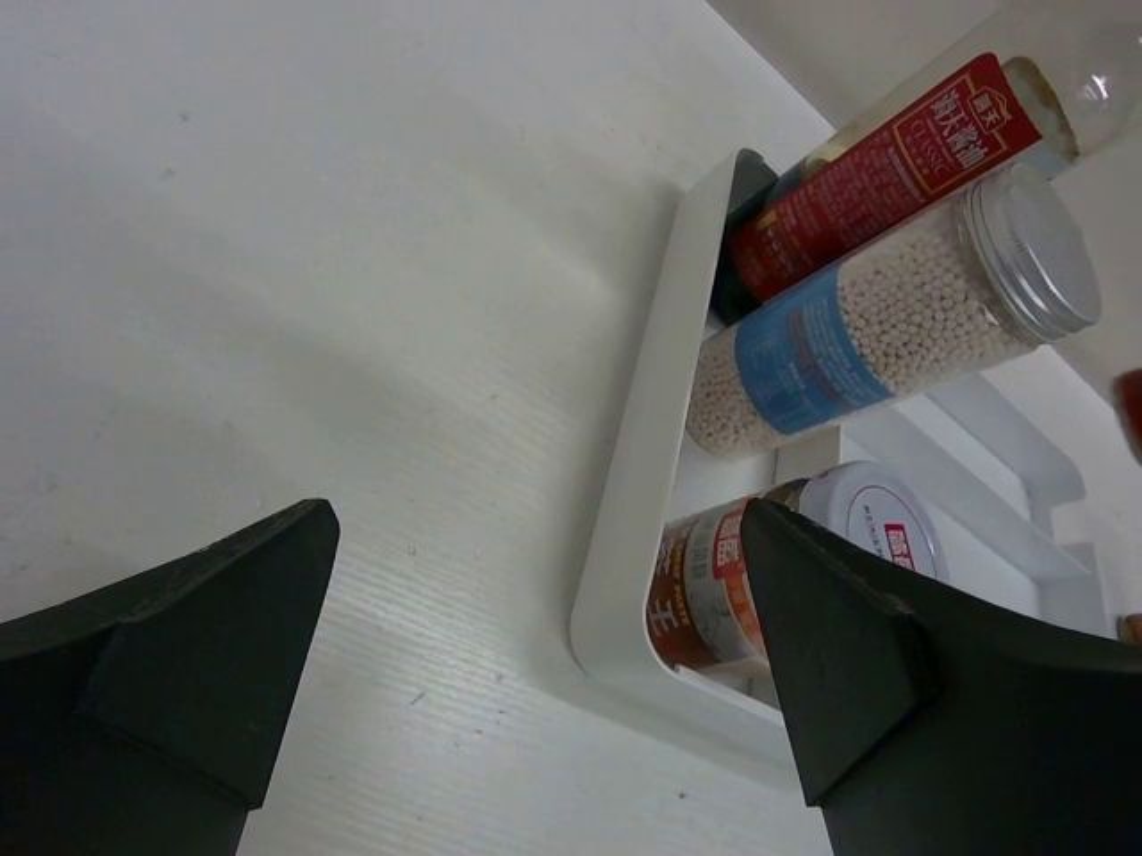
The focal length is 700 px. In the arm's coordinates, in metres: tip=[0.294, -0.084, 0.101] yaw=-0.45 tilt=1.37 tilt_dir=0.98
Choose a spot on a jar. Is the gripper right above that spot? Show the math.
Jar: pixel (982, 280)
Going straight down, the gripper lands at: (377, 592)
Error right in the image ≈ 0.127 m
Error up in the image ≈ 0.086 m
Image right, in the arm's axes = (cos(yaw), sin(yaw)) = (cos(-0.45), sin(-0.45)) = (0.900, -0.435)
Image up, in the arm's axes = (-sin(yaw), cos(yaw)) = (0.435, 0.900)
Move = error right × image right + error up × image up = 0.127 × (0.900, -0.435) + 0.086 × (0.435, 0.900) = (0.152, 0.022) m
Goal = tip + move = (0.294, -0.084) + (0.152, 0.022) = (0.446, -0.062) m
Distance to move = √(0.152² + 0.022²) = 0.154 m
Lined up (within 0.02 m)? 0.154 ≥ 0.02, so no
